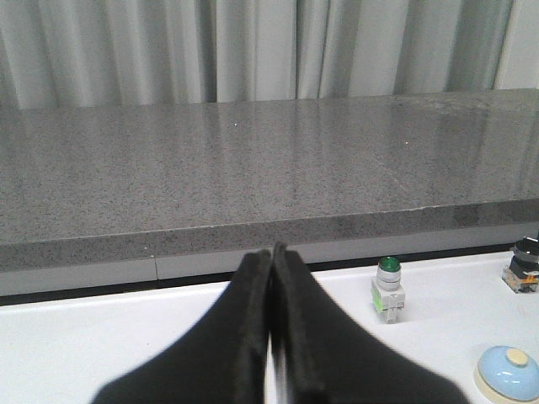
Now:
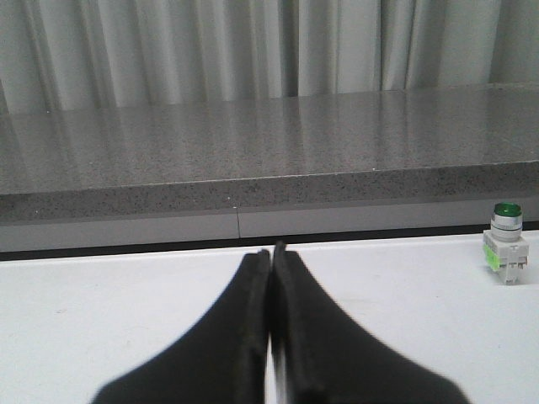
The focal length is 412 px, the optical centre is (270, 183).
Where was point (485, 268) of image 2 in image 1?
[372, 306]
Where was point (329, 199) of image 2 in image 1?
[243, 245]
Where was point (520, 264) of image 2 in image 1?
[399, 308]
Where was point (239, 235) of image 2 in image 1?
[157, 278]
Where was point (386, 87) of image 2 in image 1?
[302, 95]
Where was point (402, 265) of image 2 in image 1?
hidden
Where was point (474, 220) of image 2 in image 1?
[366, 254]
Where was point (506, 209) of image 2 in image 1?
[389, 266]
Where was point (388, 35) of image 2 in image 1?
[303, 46]
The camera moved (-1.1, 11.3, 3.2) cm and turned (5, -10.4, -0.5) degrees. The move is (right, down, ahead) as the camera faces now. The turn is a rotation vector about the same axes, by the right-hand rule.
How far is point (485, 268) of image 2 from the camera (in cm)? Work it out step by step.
In image 1: (372, 306)
Lens distortion: small
Without the rotation = (372, 306) rotated by (-5, 10.4, 0.5) degrees = (460, 357)
Parallax in y = 357 − 268 = 89 px
Pixels from centre = 357 − 183 = 174 px
Depth = (focal length × move down − pixels from centre × move ahead) ÷ parallax = (412 × 11.3 − 174 × 3.2) ÷ 89 = (4655.6 − 556.8) ÷ 89 = 4098.8 ÷ 89 = 46.1 cm
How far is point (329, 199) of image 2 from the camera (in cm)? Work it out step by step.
In image 1: (243, 245)
Lens distortion: small
Without the rotation = (243, 245) rotated by (-5, 10.4, 0.5) degrees = (318, 283)
Parallax in y = 283 − 199 = 84 px
Pixels from centre = 283 − 183 = 100 px
Depth = (focal length × move down − pixels from centre × move ahead) ÷ parallax = (412 × 11.3 − 100 × 3.2) ÷ 84 = (4655.6 − 320) ÷ 84 = 4335.6 ÷ 84 = 51.6 cm
